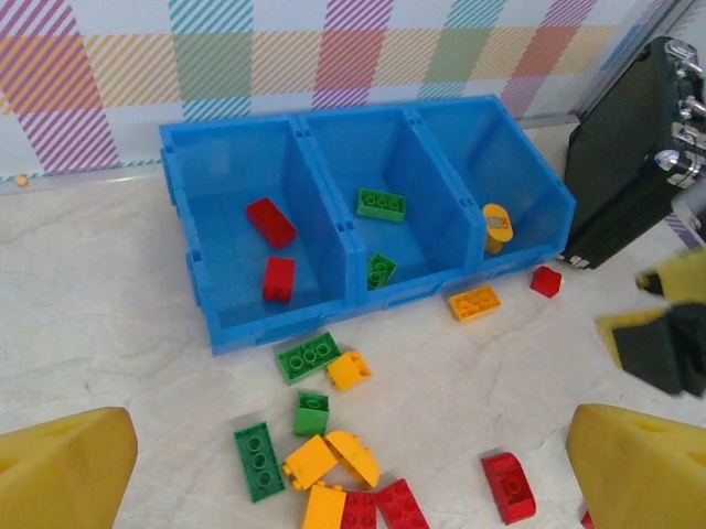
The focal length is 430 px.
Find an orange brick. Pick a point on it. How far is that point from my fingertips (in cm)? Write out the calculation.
Where the fingertips would meet: at (350, 429), depth ≈ 9.3 cm
Orange brick: at (474, 301), depth ≈ 54.2 cm
Forward = object depth - fingertip depth = 54.2 - 9.3 = 44.9 cm
Right of the fingertips ≈ 15.9 cm
Down from the fingertips ≈ 0.9 cm
Total distance = √(forward² + right² + down²) = √(44.9² + 15.9² + 0.9²) = 47.6 cm
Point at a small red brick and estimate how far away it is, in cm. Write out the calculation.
Location: (545, 281)
Opposite edges: (532, 274), (559, 288)
Size in the image = √((559 - 532)² + (288 - 274)²) = 30 px
Real size ≈ 4.0 cm
Depth = focal length × real size / size in the image = 430 × 4.0 / 30 = 57.3 cm
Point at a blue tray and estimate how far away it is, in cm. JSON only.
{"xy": [254, 327], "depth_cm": 42.6}
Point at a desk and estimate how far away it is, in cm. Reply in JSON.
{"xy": [110, 331], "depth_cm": 44.8}
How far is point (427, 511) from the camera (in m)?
0.42
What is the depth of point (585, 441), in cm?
8.7
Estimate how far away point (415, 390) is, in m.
0.48
